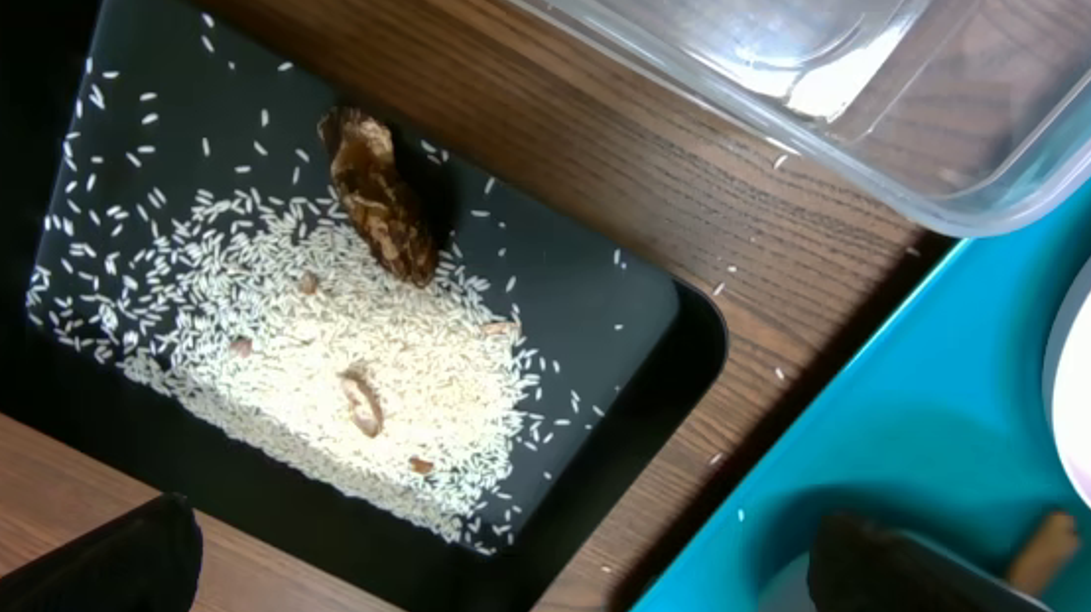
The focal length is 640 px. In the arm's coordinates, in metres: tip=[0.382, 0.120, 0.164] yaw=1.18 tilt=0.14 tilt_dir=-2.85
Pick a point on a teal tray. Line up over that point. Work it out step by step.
Teal tray: pixel (914, 447)
Spot straight below the gripper: (543, 245)
Error right in the picture ≈ 0.160 m
Error up in the picture ≈ -0.082 m
Picture right, in the arm's axes = (cos(yaw), sin(yaw)) = (cos(1.18), sin(1.18)) = (0.381, 0.925)
Picture up, in the arm's axes = (-sin(yaw), cos(yaw)) = (-0.925, 0.381)
Move = error right × picture right + error up × picture up = 0.160 × (0.381, 0.925) + (-0.082) × (-0.925, 0.381) = (0.137, 0.117) m
New position = tip + move = (0.382, 0.120) + (0.137, 0.117) = (0.519, 0.237) m
Distance to move = √(0.137² + 0.117²) = 0.180 m
Lined up to begin with (within 0.02 m)? 0.180 ≥ 0.02, so no
